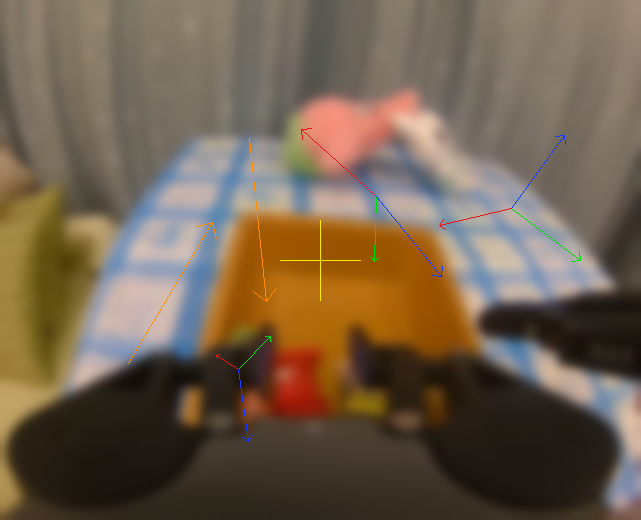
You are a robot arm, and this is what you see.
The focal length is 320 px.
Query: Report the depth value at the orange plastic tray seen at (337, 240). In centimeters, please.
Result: 33.5 cm.
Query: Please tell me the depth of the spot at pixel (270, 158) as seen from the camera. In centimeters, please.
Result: 58.3 cm.
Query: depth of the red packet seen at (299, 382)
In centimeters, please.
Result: 23.2 cm.
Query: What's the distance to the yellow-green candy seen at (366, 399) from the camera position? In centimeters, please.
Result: 22.0 cm.
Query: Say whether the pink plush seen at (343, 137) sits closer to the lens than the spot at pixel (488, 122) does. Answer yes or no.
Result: Yes.
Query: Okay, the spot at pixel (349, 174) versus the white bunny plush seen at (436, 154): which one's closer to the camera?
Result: The white bunny plush seen at (436, 154).
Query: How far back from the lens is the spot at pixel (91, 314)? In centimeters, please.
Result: 26.6 cm.
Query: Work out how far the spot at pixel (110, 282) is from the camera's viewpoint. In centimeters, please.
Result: 30.4 cm.
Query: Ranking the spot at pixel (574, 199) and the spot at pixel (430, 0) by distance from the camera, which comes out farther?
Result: The spot at pixel (574, 199).
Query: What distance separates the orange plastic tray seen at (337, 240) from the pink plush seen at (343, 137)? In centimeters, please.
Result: 20.8 cm.
